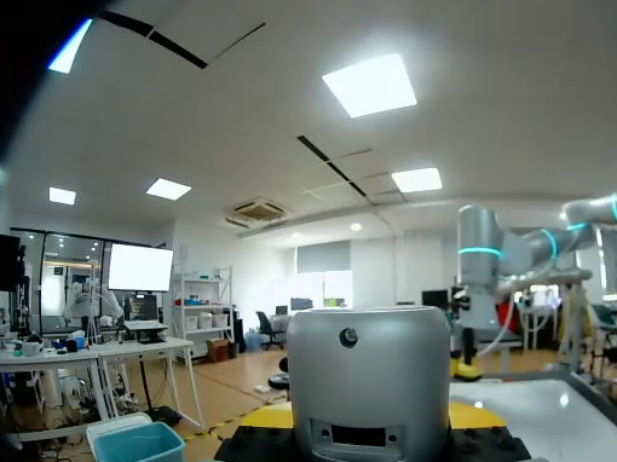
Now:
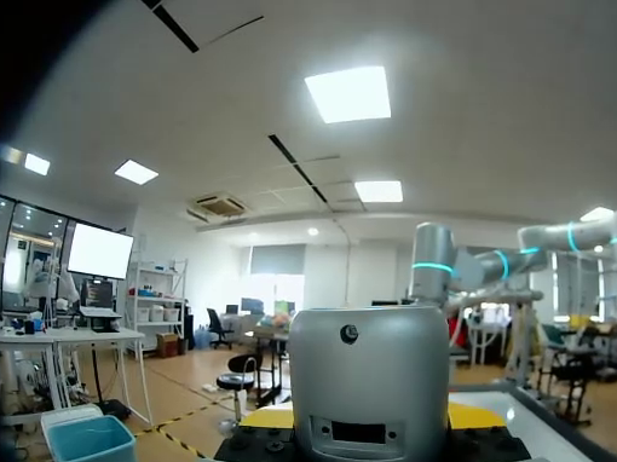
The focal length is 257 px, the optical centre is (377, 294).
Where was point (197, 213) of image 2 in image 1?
[237, 220]
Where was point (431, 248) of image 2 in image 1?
[476, 232]
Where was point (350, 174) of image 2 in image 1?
[385, 166]
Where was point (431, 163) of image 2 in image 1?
[465, 147]
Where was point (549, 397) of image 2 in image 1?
[602, 381]
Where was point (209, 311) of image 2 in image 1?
[259, 314]
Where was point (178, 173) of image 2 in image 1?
[210, 184]
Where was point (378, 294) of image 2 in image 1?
[427, 283]
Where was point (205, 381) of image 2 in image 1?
[257, 382]
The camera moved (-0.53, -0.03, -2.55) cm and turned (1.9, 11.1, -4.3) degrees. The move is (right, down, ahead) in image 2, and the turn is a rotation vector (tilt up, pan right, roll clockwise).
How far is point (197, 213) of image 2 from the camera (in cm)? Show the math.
Match in image 1: (237, 220)
Lens distortion: too large to triangulate
Depth by eye ≈ 366.7 cm
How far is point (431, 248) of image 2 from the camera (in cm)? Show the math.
Match in image 1: (476, 232)
Lens distortion: too large to triangulate
Depth by eye ≈ 58.9 cm
